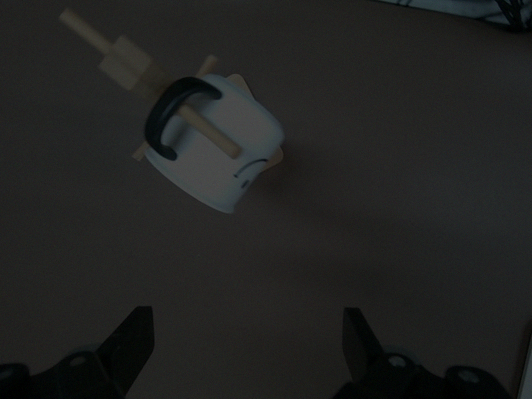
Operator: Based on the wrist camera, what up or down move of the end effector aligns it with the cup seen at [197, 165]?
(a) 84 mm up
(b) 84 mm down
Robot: a
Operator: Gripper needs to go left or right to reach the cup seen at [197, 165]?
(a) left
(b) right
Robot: a
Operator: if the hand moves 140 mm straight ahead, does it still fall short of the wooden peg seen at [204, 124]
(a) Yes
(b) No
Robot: b
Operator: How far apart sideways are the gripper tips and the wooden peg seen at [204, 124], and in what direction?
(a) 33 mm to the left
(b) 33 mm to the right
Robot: a
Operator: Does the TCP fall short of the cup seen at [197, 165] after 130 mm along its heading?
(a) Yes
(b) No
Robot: b
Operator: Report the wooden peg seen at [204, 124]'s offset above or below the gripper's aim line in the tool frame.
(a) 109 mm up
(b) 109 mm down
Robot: a
